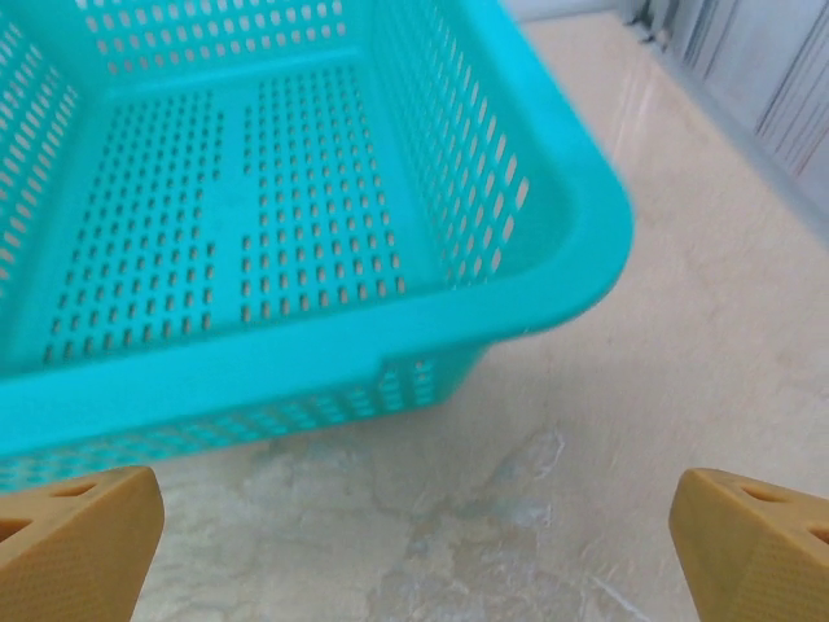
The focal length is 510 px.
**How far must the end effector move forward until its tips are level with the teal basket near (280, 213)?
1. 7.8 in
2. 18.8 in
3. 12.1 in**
1.

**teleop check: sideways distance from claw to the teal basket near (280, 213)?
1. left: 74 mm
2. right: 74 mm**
1.

